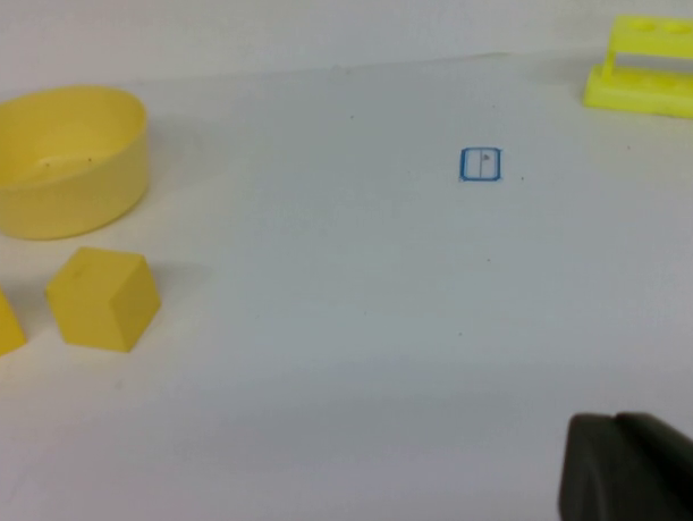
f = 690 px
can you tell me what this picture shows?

a white tabletop with a few yellow items around the edges, a small blue square outline on the surface, and part of a dark gripper in the bottom right corner.

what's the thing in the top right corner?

a bright yellow plastic rack with holes

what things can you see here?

bowl, blocks, rack, small blue square outline, dark gripper

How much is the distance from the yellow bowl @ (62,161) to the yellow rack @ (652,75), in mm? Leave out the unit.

440

